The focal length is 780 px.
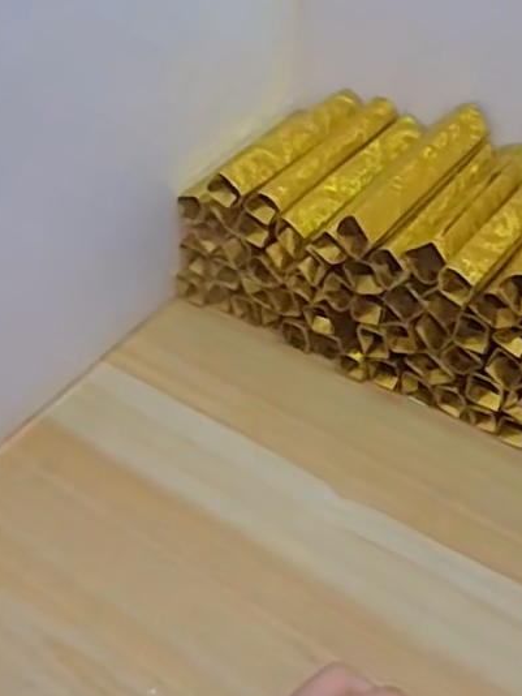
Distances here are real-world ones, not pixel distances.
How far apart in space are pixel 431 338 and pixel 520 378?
0.06m

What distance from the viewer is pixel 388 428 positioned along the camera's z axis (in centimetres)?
45.0

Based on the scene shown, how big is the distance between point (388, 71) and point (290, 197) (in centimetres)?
14.7

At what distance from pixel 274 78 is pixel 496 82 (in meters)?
0.16

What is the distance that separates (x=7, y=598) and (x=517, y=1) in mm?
481

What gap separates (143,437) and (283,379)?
90 millimetres

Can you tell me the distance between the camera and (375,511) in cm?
41.8

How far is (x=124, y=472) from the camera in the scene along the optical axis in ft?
1.44

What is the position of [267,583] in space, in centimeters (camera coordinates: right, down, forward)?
(0.4, 11.6, 39.4)

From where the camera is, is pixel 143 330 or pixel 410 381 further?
pixel 143 330

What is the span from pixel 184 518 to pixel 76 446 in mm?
76

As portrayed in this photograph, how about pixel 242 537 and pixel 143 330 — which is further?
pixel 143 330

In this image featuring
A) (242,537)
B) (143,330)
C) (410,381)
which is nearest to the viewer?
(242,537)

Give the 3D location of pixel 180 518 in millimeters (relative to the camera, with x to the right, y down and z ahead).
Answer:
(-41, 89, 421)

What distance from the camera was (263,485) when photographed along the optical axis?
432mm

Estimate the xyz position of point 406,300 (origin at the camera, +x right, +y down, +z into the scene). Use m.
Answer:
(0.082, -0.027, 0.427)

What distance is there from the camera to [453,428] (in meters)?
0.45

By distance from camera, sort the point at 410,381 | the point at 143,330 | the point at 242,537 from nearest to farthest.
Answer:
the point at 242,537, the point at 410,381, the point at 143,330

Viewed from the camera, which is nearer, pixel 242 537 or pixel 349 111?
pixel 242 537

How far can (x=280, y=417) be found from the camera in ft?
1.51

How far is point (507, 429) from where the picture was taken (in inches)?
17.14

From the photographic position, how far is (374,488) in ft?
1.40

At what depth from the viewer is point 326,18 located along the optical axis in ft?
1.66
